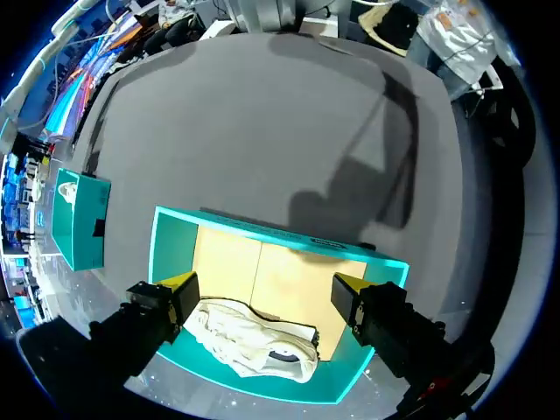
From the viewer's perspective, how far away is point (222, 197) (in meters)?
0.376

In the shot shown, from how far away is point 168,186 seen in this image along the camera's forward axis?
1.304ft

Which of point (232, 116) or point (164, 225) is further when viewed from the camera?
point (232, 116)

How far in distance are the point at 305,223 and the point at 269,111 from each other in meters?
0.260

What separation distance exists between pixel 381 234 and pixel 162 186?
0.513 metres

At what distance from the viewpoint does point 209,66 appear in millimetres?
416

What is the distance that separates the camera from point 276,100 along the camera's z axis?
0.378 meters

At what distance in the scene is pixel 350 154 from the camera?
13.78 inches

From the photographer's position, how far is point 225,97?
39.7 centimetres

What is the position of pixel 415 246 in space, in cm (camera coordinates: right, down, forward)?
(31.1, 8.1, 31.7)

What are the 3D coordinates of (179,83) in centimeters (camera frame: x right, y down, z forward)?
(-29.8, -39.7, 42.6)

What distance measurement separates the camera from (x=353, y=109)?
13.96 inches

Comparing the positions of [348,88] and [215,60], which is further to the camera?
[215,60]

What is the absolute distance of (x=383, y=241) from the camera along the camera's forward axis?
0.329 meters

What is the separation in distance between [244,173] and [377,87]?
41.4 centimetres

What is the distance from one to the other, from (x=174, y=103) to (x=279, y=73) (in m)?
0.310

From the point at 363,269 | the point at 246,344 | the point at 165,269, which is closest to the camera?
the point at 246,344

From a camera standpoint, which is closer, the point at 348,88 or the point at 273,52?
the point at 348,88

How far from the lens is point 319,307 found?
0.333m

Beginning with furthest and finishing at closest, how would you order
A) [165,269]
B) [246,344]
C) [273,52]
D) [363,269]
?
[273,52], [363,269], [165,269], [246,344]

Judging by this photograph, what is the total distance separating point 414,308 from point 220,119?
65.7cm

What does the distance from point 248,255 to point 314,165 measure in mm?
220

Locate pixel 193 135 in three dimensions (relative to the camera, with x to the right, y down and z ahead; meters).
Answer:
(-0.198, -0.183, 0.399)
